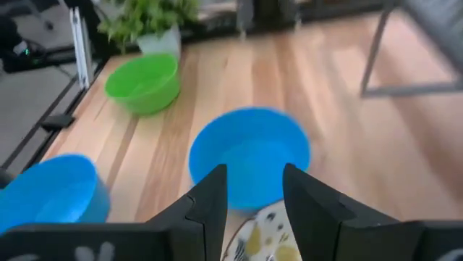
Which way does the green mini bowl seen at [142, 87] travel if it's shoved inward, toward the photo's middle, left or right?
Answer:
right
If the green mini bowl seen at [142, 87] must end up exactly halfway across the photo, which way does it travel, right or left?
Answer:
right
